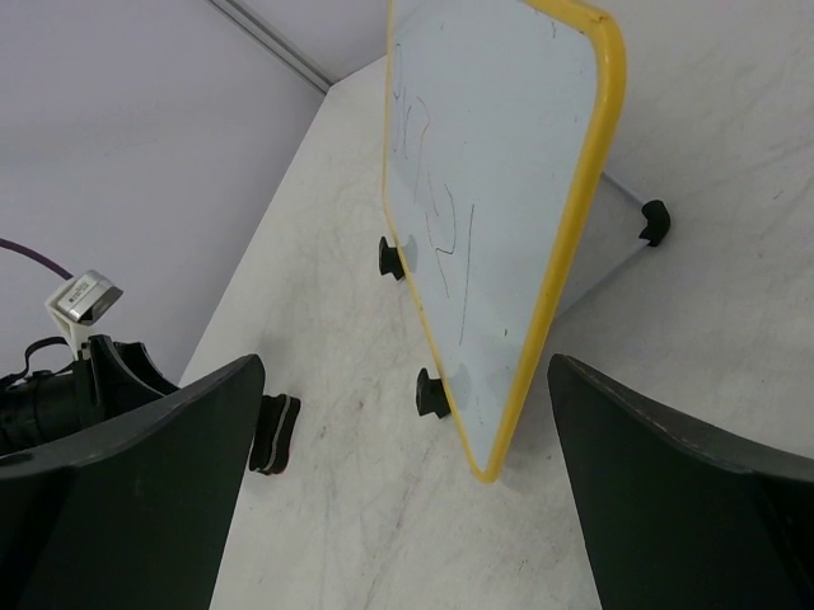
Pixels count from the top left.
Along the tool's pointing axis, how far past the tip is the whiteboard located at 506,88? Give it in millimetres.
It's 96 millimetres.
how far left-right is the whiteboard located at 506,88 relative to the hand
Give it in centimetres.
It comes to 3.7 centimetres right.
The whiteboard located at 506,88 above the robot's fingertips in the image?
Yes.
